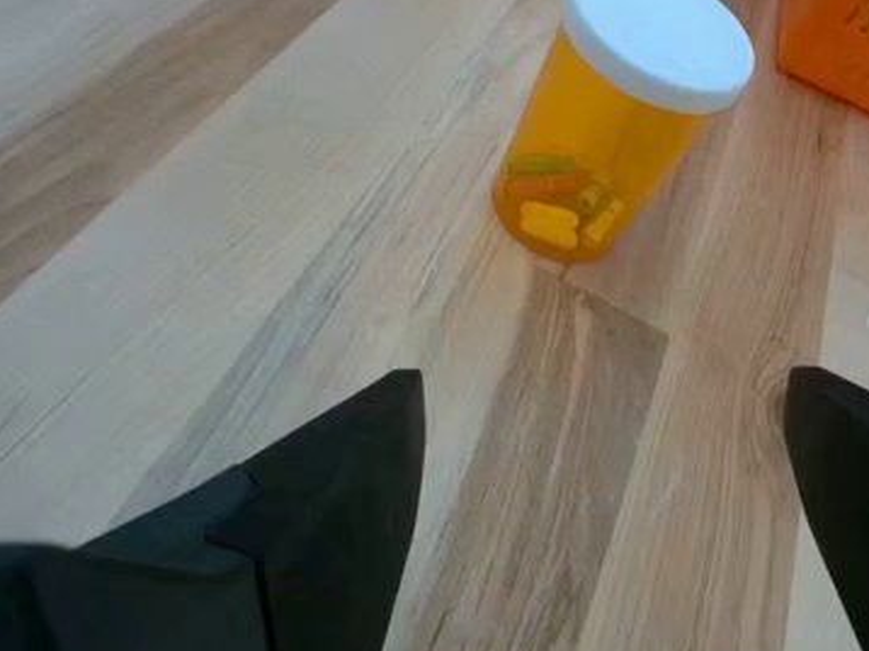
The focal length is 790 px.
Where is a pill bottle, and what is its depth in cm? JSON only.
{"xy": [646, 69], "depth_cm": 16.0}
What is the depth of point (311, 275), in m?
0.18
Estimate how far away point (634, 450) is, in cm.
18.5
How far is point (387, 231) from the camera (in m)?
0.20
